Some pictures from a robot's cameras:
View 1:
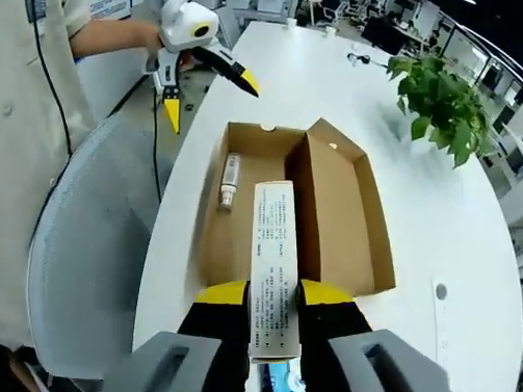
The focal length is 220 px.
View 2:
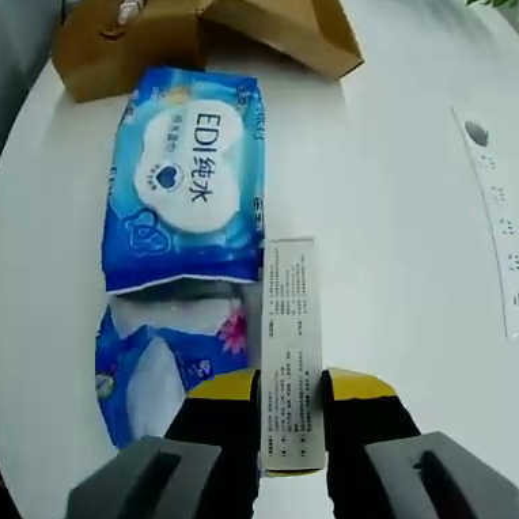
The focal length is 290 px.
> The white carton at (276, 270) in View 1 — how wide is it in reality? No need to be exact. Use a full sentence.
The white carton at (276, 270) in View 1 is roughly 0.03 m across.
